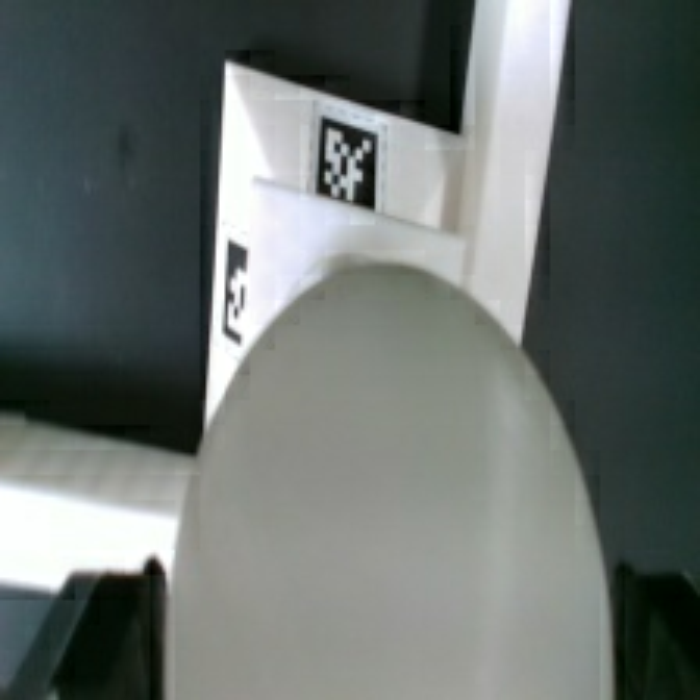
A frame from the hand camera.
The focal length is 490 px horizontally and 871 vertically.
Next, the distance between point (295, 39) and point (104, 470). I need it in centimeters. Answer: 11.0 centimeters
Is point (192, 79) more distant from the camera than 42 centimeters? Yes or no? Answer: no
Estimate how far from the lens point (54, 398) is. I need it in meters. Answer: 0.185 meters
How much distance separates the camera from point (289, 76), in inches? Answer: 7.0 inches
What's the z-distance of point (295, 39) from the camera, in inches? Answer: 7.0 inches
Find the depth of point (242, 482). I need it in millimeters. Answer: 72 millimeters
